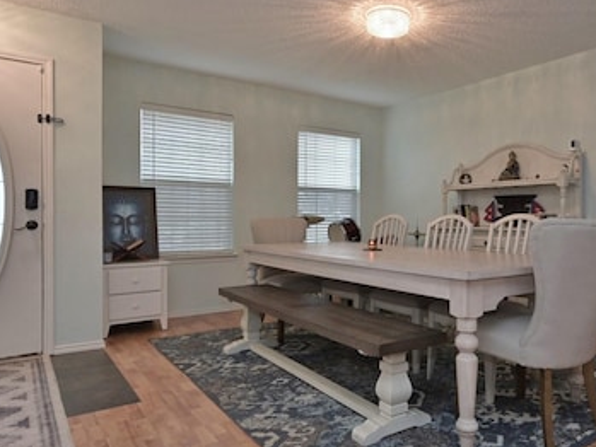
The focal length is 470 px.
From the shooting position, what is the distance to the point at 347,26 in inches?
145

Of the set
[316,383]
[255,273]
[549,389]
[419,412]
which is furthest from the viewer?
[255,273]

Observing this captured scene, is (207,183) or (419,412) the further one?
(207,183)

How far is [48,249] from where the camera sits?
391 cm

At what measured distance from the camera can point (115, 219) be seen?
4.91 m

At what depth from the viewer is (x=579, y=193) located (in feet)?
12.7

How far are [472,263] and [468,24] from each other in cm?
218

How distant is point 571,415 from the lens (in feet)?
7.38

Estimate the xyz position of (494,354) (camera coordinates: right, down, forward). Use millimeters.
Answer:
(949, 631, 2105)

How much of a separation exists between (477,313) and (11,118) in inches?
141

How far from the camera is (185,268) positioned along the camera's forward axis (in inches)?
207

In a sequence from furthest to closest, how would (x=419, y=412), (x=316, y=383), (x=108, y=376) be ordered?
(x=108, y=376), (x=316, y=383), (x=419, y=412)

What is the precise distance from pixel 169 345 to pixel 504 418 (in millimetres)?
2736

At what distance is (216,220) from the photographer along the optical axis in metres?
5.46

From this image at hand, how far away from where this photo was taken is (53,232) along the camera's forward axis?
3.94 meters

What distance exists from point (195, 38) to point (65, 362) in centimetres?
276

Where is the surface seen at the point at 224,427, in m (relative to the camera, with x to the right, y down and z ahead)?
(-0.34, 1.03, 2.45)

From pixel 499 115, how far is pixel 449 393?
3263 mm

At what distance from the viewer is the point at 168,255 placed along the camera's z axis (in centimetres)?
521

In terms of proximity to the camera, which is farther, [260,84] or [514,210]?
[260,84]

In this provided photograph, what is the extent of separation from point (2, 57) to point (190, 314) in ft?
9.12

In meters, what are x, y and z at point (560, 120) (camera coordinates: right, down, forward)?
(2.52, -0.99, 4.08)
